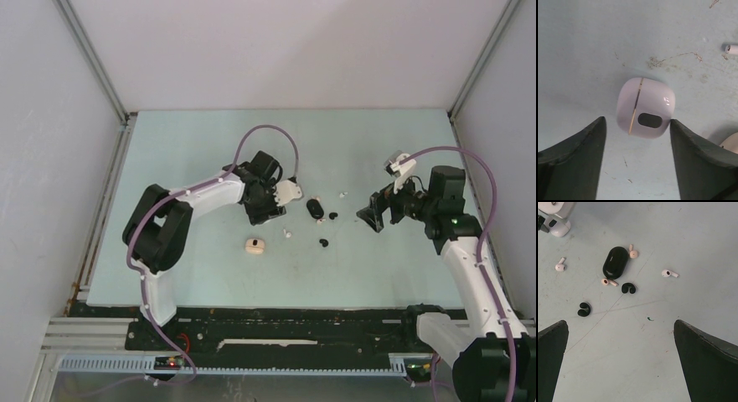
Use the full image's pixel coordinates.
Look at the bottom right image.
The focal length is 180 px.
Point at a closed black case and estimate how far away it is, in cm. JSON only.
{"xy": [615, 262], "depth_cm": 33.3}
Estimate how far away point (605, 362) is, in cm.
31.5
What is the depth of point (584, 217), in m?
0.39
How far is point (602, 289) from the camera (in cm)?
34.7
